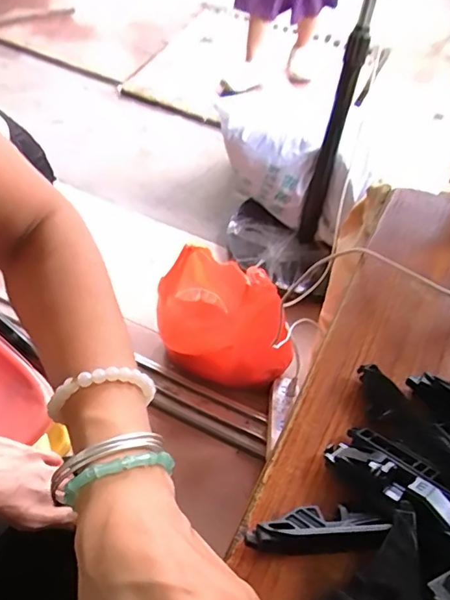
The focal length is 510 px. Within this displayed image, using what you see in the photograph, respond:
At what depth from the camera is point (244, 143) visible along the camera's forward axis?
3.820 ft

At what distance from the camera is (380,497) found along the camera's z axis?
25.0cm

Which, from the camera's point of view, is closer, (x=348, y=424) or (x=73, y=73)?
(x=348, y=424)

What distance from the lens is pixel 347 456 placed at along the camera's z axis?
267 mm

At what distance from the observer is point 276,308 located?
0.829 meters

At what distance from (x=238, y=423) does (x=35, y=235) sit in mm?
682

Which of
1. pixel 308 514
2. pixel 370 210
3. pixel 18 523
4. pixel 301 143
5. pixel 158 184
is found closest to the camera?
pixel 308 514

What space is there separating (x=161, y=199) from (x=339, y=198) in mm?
500

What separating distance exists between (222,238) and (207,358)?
40.0cm

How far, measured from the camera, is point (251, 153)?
1.188 meters

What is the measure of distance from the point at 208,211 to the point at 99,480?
1.137m

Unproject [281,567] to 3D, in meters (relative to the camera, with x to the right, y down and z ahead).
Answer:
(0.028, 0.131, 0.241)

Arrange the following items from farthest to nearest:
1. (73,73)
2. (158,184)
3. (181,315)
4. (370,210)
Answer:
(73,73)
(158,184)
(181,315)
(370,210)

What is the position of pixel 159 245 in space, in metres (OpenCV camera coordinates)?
(-0.167, -0.136, 1.310)

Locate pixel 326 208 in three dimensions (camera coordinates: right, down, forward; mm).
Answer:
(220, -197, 1161)

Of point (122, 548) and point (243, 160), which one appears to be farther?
point (243, 160)

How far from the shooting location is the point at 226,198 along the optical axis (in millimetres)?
1337

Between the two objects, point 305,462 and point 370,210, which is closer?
point 305,462

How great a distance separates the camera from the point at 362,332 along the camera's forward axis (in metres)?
0.347

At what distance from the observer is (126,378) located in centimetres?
26.8

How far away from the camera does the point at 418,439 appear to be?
28.0 centimetres

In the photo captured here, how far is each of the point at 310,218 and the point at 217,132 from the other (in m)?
0.494

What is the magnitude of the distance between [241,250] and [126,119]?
0.714 m
